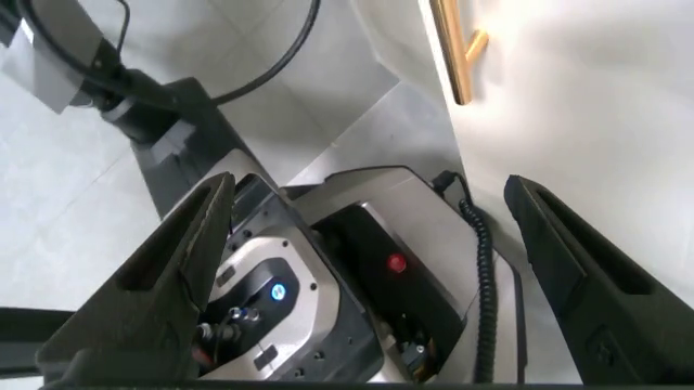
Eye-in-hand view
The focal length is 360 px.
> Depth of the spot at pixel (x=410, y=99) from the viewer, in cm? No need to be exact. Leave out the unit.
97
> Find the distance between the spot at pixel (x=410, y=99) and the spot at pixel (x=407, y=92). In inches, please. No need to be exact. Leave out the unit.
1
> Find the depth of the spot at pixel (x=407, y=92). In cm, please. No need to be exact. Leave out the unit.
98
